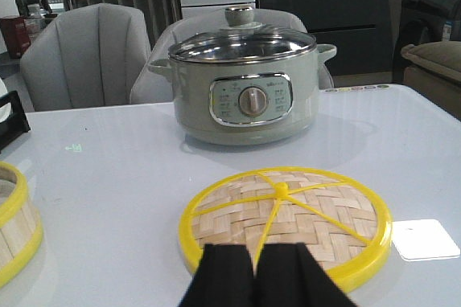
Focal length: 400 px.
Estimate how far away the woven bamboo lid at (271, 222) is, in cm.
41.0
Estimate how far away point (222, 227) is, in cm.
39.2
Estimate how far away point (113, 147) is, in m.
0.662
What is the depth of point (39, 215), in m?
0.455
